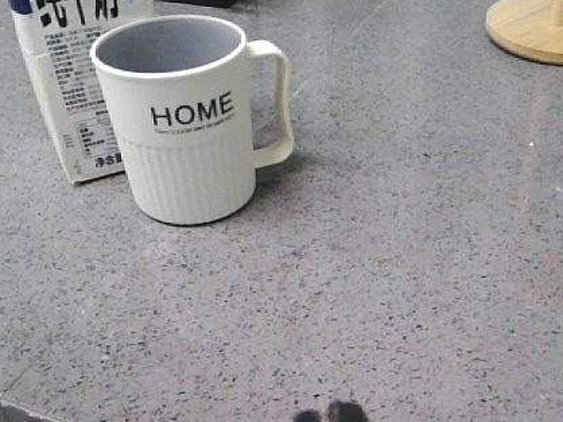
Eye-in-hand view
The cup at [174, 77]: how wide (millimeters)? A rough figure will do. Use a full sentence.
The physical width of the cup at [174, 77] comes out to 105 millimeters.
